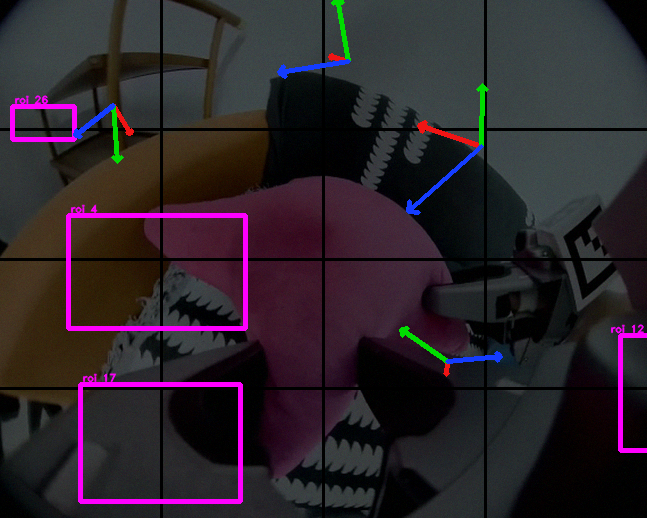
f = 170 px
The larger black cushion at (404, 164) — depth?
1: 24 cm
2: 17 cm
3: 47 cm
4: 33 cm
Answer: 4
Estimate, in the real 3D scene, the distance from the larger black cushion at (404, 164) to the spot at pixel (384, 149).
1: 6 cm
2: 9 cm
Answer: 1
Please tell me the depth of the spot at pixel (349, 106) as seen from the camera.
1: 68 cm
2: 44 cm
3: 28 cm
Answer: 3
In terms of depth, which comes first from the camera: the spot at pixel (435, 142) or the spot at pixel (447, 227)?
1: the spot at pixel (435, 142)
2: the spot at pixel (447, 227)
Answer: 1
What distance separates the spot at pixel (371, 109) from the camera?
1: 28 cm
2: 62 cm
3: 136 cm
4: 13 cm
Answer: 1
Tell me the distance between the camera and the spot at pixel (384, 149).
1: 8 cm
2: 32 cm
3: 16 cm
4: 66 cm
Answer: 2
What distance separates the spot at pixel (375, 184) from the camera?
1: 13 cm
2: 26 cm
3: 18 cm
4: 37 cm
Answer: 4
